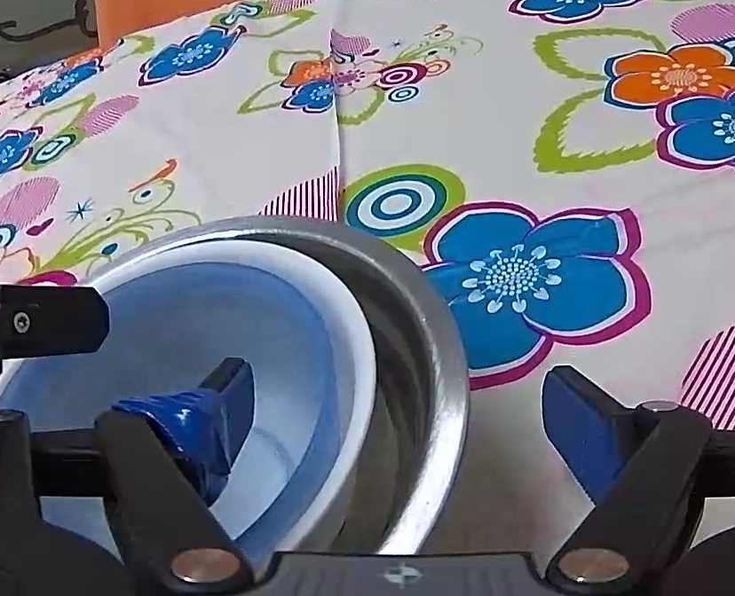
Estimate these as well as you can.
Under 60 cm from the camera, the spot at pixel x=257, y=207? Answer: yes
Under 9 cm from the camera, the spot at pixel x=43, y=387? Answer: no
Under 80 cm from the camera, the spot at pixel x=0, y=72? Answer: no
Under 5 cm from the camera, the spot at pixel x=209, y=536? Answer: no
